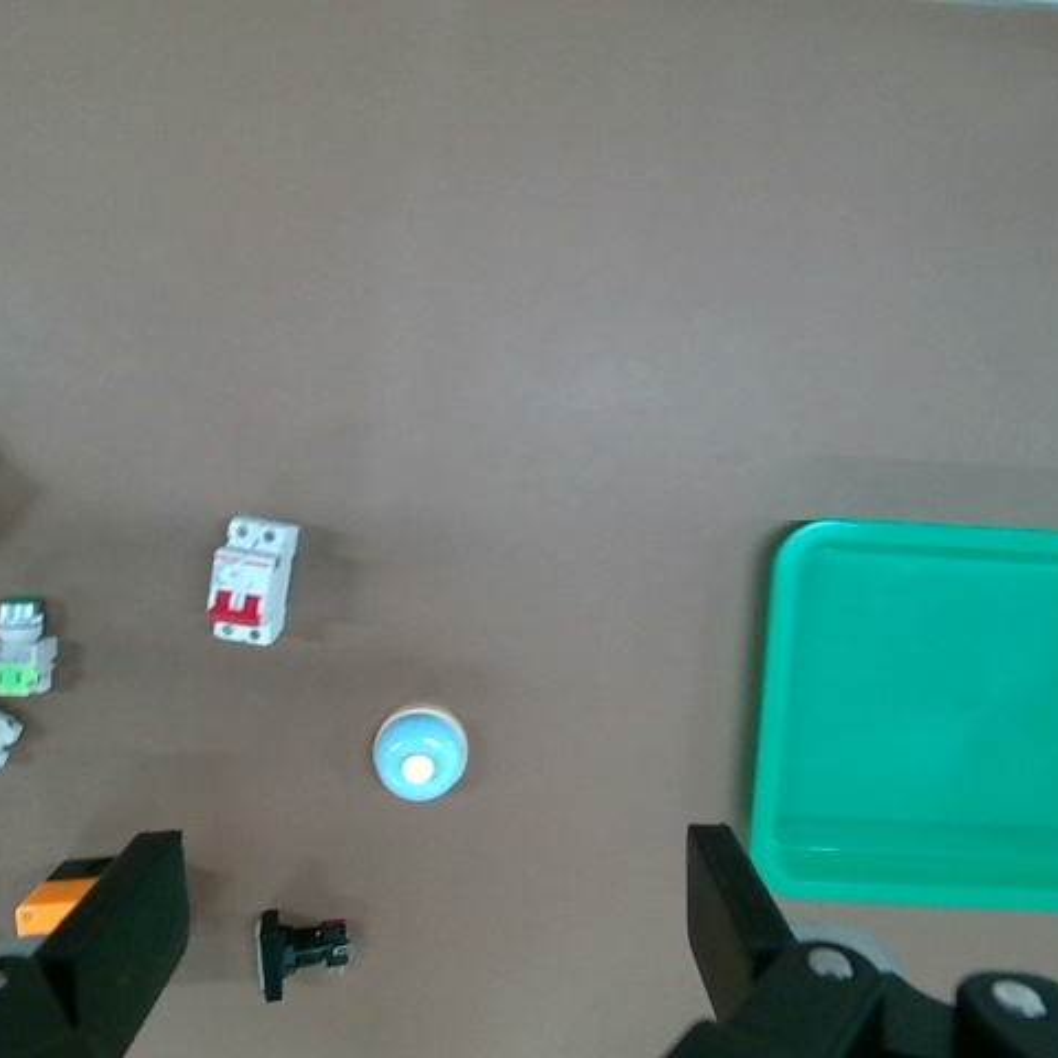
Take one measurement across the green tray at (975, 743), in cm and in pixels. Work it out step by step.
Real size ≈ 26.3 cm
Opposite edges: (970, 904), (988, 530)
Size in pixels = √((988 − 970)² + (904 − 530)²) = 374 px
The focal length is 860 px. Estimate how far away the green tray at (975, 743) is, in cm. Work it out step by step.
Depth = focal length × real size / size in pixels = 860 × 26.3 / 374 = 60.5 cm
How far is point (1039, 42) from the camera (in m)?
0.564
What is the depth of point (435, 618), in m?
0.592
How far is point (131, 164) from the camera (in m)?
0.561
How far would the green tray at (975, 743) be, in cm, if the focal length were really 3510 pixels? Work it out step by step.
Depth = focal length × real size / size in pixels = 3510 × 26.3 / 374 = 246.8 cm
